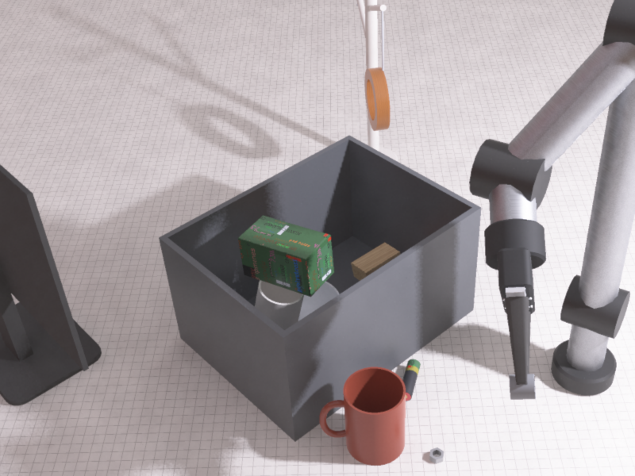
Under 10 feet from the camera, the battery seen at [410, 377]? Yes
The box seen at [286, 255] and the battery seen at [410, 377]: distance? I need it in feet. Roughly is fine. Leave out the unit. 1
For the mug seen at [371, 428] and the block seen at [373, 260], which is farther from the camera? block
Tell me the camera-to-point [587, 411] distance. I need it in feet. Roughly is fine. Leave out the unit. 4
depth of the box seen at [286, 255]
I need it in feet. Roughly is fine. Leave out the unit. 4
